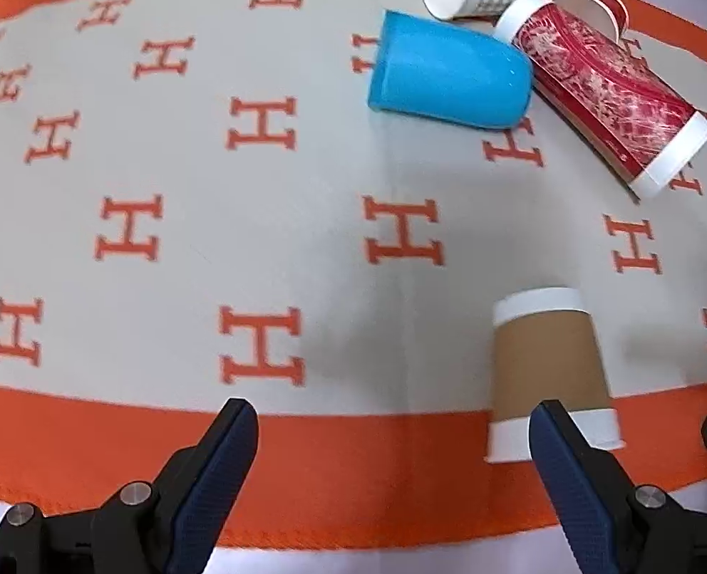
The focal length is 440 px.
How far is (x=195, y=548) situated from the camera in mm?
73

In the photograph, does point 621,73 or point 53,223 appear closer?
point 621,73

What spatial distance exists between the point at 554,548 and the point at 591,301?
17.3 cm

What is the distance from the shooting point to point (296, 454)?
0.782 feet

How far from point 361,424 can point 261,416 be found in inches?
2.29

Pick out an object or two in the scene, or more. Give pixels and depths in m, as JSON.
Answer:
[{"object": "blue cup", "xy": [448, 77], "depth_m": 0.256}, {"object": "brown paper cup", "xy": [546, 372], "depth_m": 0.201}, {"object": "H-patterned cloth", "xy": [127, 237], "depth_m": 0.267}, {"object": "tall red cup", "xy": [604, 95], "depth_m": 0.254}, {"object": "smaller red cup", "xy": [593, 10], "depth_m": 0.281}]

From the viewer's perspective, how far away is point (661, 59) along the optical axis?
366mm

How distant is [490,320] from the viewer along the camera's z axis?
0.27m

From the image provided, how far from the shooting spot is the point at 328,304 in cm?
26.4

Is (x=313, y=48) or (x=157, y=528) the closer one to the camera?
(x=157, y=528)

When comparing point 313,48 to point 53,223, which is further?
point 313,48

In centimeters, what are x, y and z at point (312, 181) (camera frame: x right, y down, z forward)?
(-2.8, -7.0, 28.6)

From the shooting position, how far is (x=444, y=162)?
0.974ft

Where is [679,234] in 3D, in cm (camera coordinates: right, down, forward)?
(27.8, -4.7, 29.9)

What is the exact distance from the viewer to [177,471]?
86 mm

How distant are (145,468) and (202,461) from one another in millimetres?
182

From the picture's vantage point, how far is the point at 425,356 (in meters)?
0.26

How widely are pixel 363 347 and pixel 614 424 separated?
150 mm
